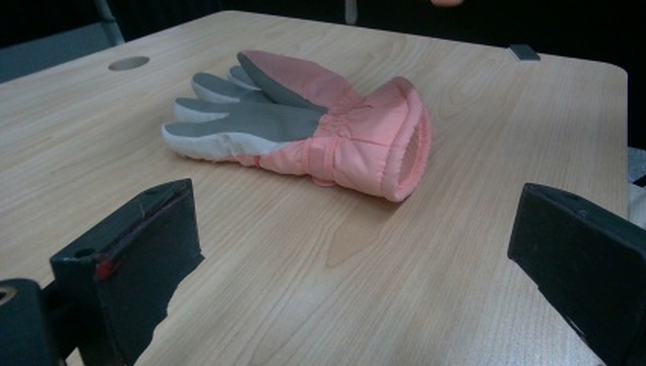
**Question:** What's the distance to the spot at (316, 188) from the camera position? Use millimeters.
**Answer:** 221 mm

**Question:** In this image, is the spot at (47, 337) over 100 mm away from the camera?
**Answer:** no

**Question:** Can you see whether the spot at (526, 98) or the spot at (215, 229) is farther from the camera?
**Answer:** the spot at (526, 98)

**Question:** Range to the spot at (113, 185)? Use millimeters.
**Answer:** 235 mm

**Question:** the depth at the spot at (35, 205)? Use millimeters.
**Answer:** 223 mm

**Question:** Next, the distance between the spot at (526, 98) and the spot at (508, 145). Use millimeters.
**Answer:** 86 mm

